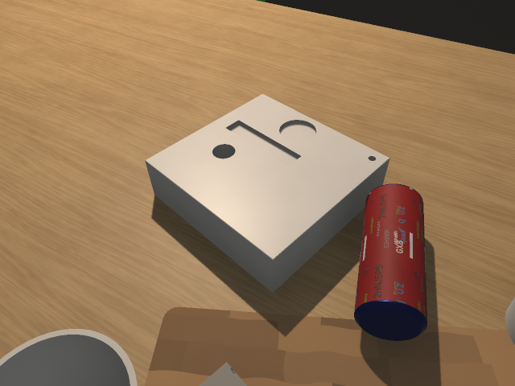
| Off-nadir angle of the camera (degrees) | 45 |
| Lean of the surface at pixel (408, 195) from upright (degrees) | 73 |
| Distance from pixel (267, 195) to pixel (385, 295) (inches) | 5 |
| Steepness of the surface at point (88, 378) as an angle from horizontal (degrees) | 59 |
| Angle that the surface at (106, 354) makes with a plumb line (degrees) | 22 |
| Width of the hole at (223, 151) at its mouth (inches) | 1 |
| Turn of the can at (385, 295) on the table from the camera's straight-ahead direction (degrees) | 16 |
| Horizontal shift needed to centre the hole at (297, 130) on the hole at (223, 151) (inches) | 3 |
